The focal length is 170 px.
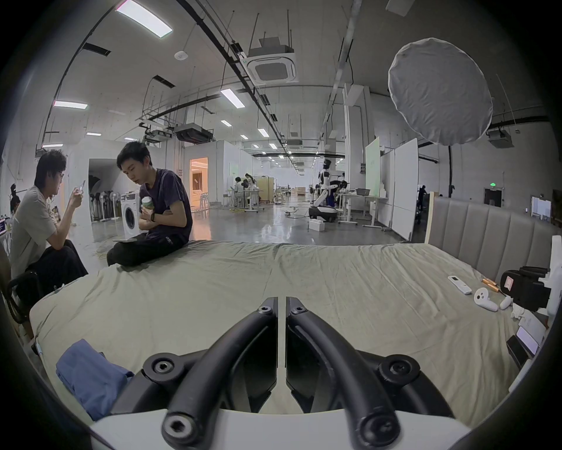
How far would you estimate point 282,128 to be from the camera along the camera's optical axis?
726.6 cm

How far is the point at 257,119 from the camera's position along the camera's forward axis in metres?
6.462

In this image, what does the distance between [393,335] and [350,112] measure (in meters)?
6.844

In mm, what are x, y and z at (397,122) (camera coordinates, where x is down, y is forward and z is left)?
(-4337, 5040, -4923)

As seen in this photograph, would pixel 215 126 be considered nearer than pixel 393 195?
No

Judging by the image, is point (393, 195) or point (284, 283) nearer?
point (284, 283)

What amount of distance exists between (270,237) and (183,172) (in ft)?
20.917

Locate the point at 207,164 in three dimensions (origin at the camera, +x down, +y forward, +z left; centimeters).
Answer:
(-268.8, 665.2, 325.2)

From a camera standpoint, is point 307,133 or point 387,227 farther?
point 307,133

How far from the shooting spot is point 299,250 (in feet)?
2.985

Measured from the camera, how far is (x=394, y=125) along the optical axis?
16.775 ft

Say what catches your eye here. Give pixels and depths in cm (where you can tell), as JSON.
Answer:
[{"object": "seated person", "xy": [158, 212], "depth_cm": 81.6}, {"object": "short-sleeved shirt", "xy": [88, 380]}]

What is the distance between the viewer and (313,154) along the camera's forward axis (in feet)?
22.690

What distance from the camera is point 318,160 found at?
688.5 cm

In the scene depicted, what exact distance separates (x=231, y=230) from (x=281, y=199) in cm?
383.9

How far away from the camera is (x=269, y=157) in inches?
282.97

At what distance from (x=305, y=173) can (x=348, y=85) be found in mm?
4087

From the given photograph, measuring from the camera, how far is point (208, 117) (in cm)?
590.3
